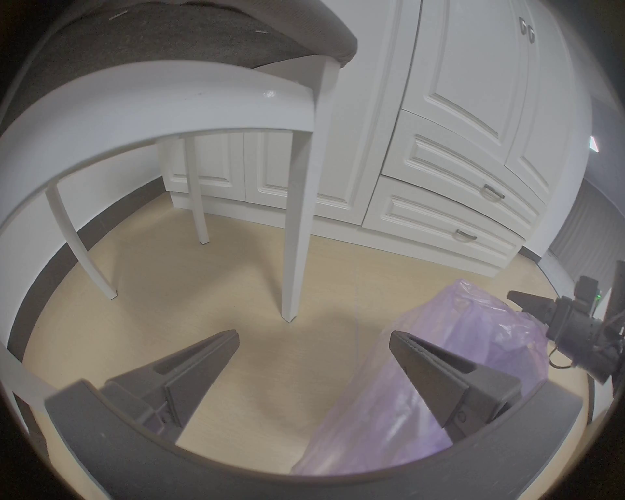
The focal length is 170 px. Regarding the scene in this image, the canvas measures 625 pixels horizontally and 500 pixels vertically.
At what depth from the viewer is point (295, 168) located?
0.515 ft

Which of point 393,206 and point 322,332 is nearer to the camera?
point 322,332

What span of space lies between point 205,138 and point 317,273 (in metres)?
0.552

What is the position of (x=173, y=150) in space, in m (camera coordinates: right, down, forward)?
(-0.499, -0.360, 0.439)

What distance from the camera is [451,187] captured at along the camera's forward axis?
1.310 ft

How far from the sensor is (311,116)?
120mm

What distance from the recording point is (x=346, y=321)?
14.67 inches

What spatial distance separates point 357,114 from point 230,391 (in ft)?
2.133

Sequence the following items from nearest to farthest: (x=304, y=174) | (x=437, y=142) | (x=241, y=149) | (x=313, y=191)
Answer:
(x=304, y=174)
(x=313, y=191)
(x=437, y=142)
(x=241, y=149)

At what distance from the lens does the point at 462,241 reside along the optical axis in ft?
1.656

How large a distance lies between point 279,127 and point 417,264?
0.652 meters

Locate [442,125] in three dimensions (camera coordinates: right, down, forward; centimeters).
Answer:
(34.1, -32.7, 30.6)

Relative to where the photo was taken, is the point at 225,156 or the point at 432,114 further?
the point at 225,156

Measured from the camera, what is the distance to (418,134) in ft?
1.104

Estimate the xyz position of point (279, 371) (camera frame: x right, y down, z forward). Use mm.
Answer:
(-61, 225, 269)

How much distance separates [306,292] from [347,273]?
0.143 meters

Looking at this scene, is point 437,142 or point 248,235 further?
point 248,235

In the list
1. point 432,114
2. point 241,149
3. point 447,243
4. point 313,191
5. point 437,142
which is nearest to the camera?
point 313,191

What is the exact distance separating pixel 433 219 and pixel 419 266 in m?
0.184

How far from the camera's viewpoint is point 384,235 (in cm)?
56.2

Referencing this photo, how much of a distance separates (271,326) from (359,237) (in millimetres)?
411

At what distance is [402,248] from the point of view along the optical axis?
583 mm

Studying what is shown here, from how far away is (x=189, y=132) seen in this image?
0.060 m
